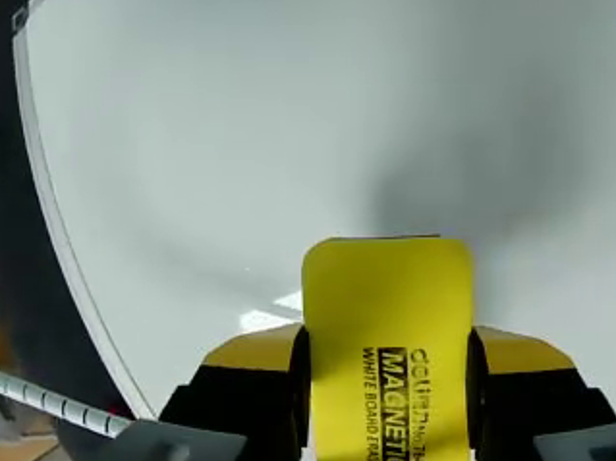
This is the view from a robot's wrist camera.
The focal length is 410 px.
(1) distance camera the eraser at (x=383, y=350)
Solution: Roughly 10.5 centimeters.
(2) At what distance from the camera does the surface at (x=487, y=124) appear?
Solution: The camera is 16.9 centimeters from the surface at (x=487, y=124).
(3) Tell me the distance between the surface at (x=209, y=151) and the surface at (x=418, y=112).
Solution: Just about 10.5 centimeters.
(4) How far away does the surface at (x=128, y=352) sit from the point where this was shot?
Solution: I'd estimate 22.8 centimeters.
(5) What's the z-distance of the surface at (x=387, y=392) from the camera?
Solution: 10.2 centimeters from the camera.
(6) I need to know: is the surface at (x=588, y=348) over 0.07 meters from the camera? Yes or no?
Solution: yes
